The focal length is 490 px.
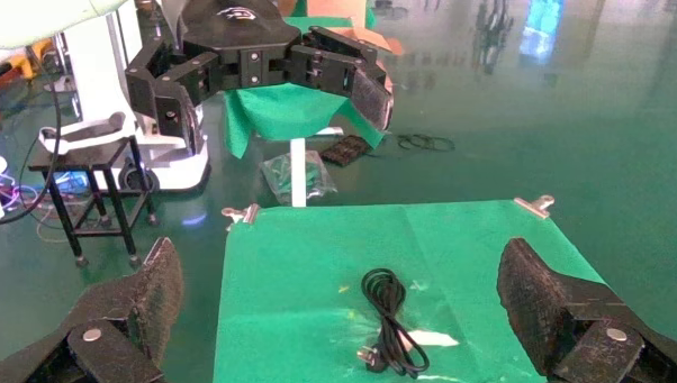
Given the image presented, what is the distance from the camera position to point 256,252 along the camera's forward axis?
2.710ft

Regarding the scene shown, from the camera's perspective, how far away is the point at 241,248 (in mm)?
832

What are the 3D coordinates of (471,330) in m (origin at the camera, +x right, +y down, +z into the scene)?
(0.185, 0.195, 0.686)

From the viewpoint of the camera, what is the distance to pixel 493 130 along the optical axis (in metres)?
3.251

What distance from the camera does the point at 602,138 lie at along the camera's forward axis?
3.175 meters

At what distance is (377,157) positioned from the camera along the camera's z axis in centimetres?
292.5

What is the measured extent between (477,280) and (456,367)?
187 millimetres

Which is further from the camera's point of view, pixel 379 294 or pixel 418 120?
pixel 418 120

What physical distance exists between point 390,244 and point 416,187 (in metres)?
1.839

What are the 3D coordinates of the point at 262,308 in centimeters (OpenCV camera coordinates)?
(-11.3, 17.4, 71.5)

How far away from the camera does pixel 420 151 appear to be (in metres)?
3.009

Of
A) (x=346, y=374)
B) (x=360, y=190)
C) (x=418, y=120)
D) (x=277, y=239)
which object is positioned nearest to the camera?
(x=346, y=374)

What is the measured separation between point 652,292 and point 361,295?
173.2 cm

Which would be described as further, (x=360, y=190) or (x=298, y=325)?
(x=360, y=190)

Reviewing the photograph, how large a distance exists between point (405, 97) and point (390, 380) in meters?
3.215

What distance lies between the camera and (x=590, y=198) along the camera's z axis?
2591 millimetres

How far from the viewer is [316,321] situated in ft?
2.277

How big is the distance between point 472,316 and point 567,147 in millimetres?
2667

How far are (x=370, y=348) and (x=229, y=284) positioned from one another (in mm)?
246

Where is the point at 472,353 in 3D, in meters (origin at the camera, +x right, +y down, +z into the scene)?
(0.178, 0.216, 0.652)

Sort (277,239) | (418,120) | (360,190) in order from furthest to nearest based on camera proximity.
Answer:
(418,120), (360,190), (277,239)

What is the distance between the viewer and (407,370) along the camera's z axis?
2.027 ft

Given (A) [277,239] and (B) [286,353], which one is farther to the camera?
(A) [277,239]
